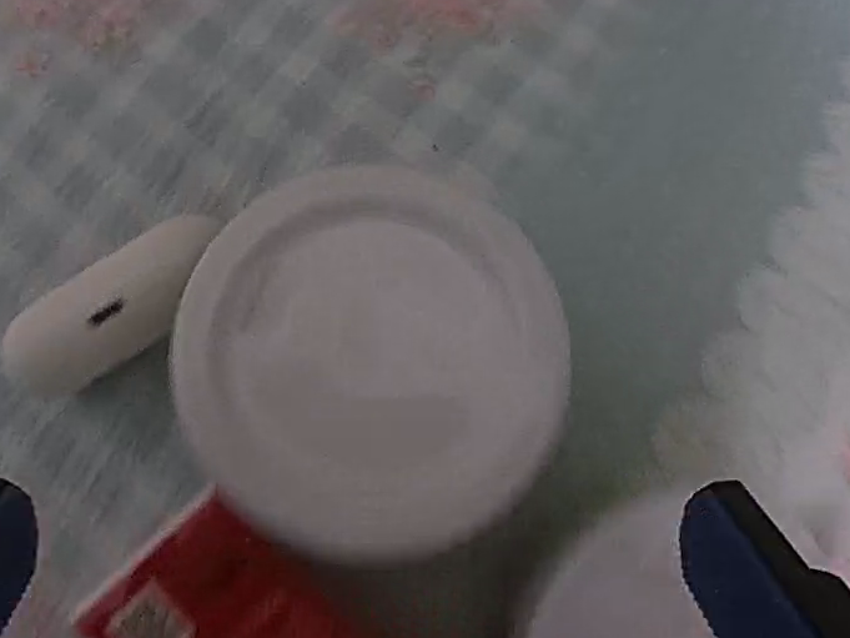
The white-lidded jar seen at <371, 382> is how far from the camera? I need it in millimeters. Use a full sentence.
The white-lidded jar seen at <371, 382> sits 124 millimeters from the camera.
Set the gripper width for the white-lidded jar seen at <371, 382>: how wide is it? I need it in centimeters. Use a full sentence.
Side to side, the width of the white-lidded jar seen at <371, 382> is about 6.7 centimeters.
